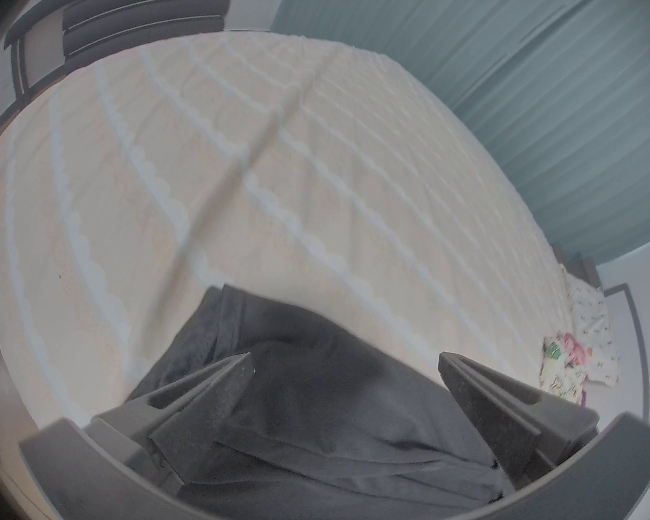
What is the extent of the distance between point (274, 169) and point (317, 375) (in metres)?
0.183

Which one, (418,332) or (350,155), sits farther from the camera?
(350,155)

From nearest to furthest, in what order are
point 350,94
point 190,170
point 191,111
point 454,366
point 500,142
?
point 454,366 → point 190,170 → point 191,111 → point 350,94 → point 500,142

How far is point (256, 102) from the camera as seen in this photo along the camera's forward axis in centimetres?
22.0

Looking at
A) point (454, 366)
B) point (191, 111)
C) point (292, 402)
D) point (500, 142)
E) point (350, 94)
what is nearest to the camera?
point (454, 366)

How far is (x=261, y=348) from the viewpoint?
0.126 meters

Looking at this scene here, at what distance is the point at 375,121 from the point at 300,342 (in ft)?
1.217

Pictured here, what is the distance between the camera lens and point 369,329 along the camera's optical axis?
166 mm

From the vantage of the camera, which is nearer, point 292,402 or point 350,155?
point 292,402

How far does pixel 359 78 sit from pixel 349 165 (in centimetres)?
38.8

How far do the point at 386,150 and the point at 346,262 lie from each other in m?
0.217

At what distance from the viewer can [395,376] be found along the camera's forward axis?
14.7 cm

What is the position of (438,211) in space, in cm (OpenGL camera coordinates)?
(17.5, 7.7, -28.3)

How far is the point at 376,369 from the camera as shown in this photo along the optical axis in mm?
144

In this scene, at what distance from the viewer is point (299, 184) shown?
19.2 cm

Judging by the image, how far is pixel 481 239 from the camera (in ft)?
1.043

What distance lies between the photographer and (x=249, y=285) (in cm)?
14.2

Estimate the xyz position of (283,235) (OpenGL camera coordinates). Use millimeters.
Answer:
(-34, 20, -167)

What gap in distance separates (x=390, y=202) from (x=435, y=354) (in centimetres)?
18.3

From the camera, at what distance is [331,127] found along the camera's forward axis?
25.4 cm

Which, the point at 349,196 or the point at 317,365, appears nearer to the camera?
the point at 317,365

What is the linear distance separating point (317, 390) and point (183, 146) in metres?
0.238

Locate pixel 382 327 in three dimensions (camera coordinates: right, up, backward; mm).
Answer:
(51, -61, -172)
